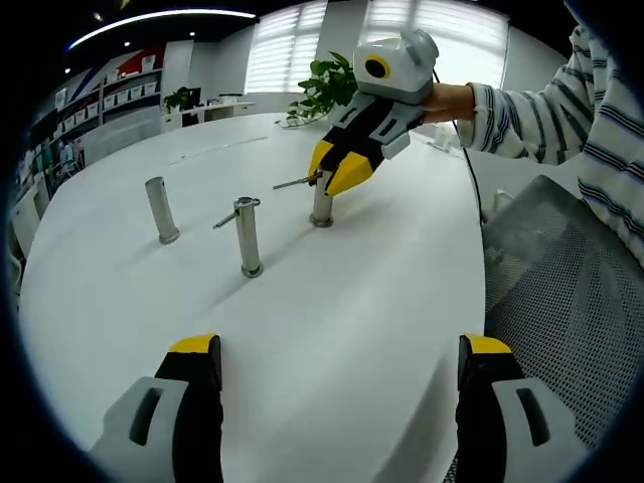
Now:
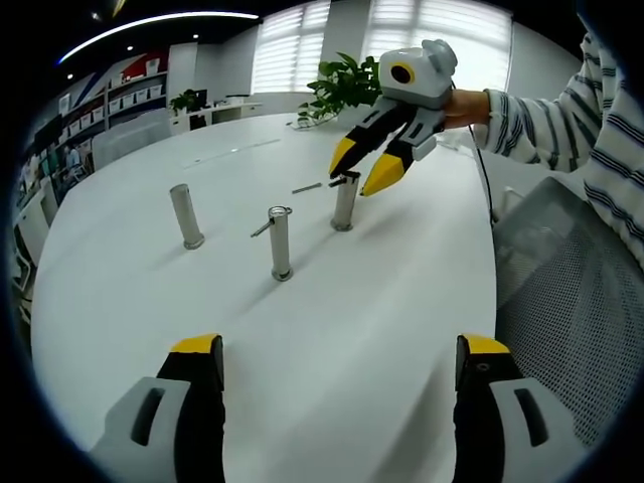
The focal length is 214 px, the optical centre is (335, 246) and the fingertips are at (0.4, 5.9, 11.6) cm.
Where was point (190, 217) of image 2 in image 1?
[166, 211]
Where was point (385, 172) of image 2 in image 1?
[352, 171]
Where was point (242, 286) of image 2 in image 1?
[211, 281]
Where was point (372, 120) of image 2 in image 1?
[350, 118]
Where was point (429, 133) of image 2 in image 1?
[402, 129]
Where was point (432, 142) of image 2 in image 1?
[405, 139]
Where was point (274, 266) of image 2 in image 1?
[243, 261]
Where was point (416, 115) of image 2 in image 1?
[390, 110]
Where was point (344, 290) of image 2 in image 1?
[318, 287]
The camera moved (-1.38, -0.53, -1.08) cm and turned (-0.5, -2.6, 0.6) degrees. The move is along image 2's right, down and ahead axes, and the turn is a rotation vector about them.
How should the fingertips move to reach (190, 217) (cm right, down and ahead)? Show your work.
Match in image 1: (166, 211)
Lens distortion: too large to triangulate
Estimated depth ≈ 17.2 cm
Right of the camera ≈ -14.1 cm
Down from the camera ≈ -2.8 cm
Offset = (right, down, depth) - fingertips = (-14.1, -2.8, 17.2) - (0.4, 5.9, 11.6) = (-14.5, -8.7, 5.6) cm
Between the fingers? no
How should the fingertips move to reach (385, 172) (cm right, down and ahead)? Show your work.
Match in image 1: (352, 171)
Lens distortion: too large to triangulate
Estimated depth ≈ 18.8 cm
Right of the camera ≈ 4.7 cm
Down from the camera ≈ -6.9 cm
Offset = (right, down, depth) - fingertips = (4.7, -6.9, 18.8) - (0.4, 5.9, 11.6) = (4.3, -12.8, 7.2) cm
Between the fingers? no
